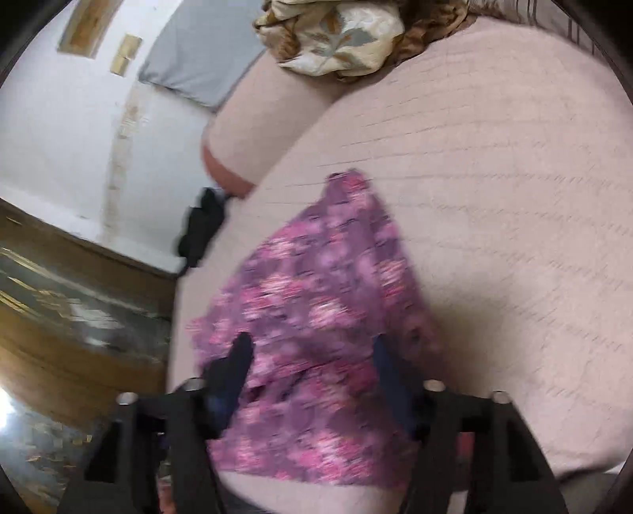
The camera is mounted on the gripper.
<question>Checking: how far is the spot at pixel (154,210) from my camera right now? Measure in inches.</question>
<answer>approximately 38.1 inches</answer>
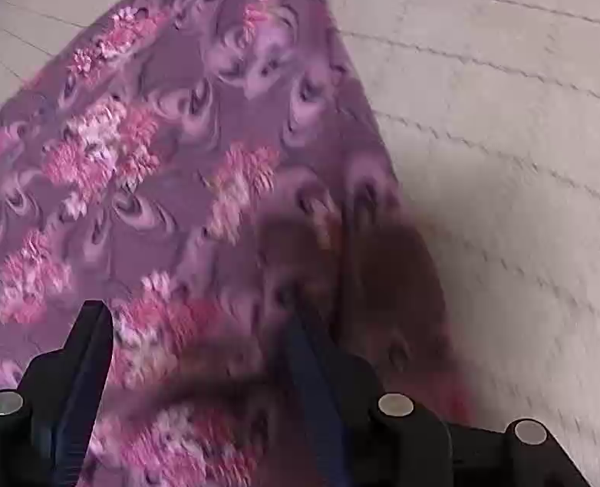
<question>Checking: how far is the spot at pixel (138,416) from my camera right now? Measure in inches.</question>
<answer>approximately 7.2 inches</answer>
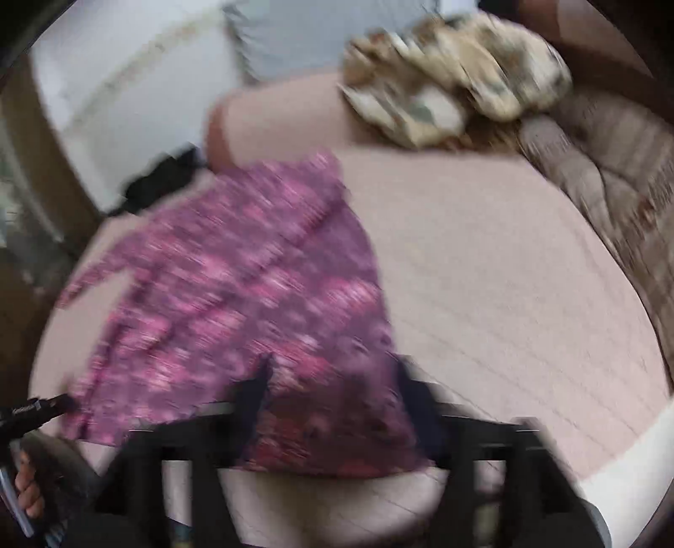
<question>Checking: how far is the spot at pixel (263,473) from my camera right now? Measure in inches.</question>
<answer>approximately 6.2 inches</answer>
